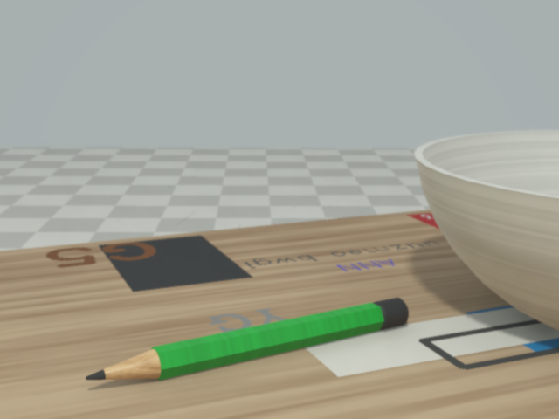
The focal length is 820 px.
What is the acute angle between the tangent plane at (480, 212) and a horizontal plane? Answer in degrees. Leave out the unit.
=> 75
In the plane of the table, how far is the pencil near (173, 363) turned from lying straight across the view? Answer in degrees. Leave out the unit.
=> 30
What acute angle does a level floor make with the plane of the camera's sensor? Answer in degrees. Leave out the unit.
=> 77
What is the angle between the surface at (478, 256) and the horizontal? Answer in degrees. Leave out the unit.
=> 56
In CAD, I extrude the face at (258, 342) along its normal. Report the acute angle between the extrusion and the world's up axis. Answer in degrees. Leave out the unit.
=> 60
